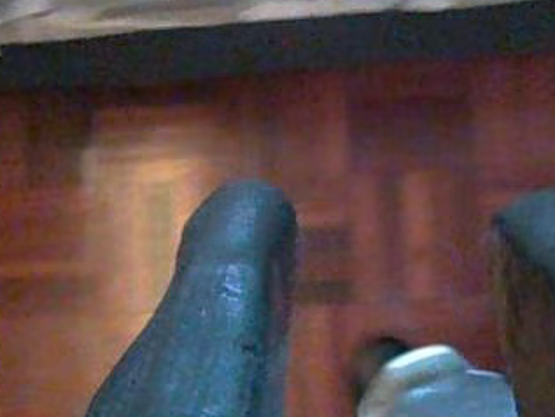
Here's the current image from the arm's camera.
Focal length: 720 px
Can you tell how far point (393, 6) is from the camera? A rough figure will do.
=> 0.46 meters
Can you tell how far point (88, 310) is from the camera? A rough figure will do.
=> 0.72 meters
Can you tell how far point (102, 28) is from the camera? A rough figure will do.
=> 0.50 meters
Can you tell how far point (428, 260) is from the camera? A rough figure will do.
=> 0.68 meters
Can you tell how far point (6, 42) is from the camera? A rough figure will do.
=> 0.51 meters
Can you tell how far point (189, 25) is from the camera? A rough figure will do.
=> 0.49 meters
